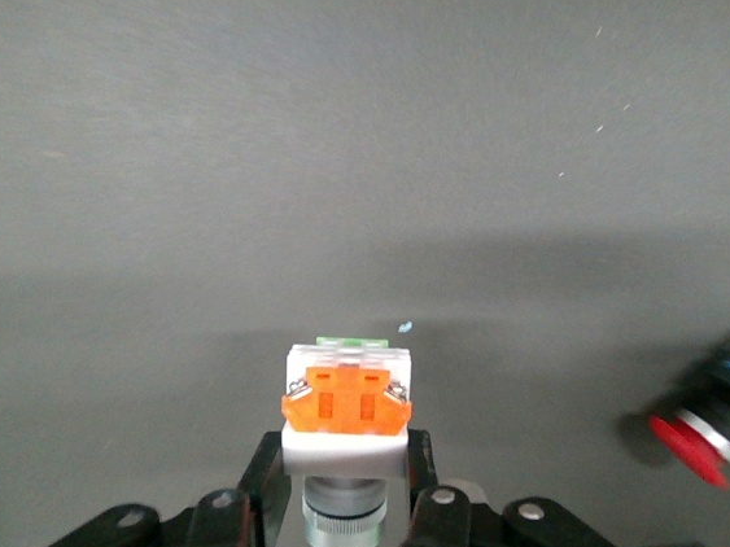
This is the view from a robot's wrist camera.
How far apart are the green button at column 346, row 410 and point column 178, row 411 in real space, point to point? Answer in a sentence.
The 3D distance between the green button at column 346, row 410 and point column 178, row 411 comes to 14.3 cm.

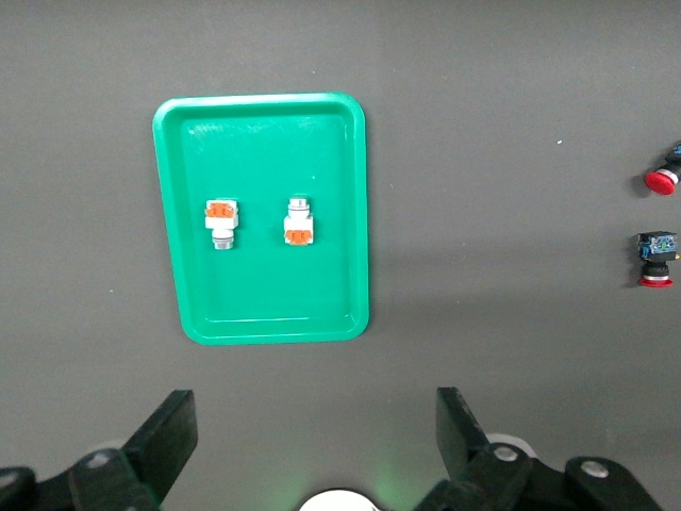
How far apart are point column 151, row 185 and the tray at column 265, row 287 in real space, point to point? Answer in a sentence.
The 3D distance between point column 151, row 185 and the tray at column 265, row 287 comes to 20.7 cm.

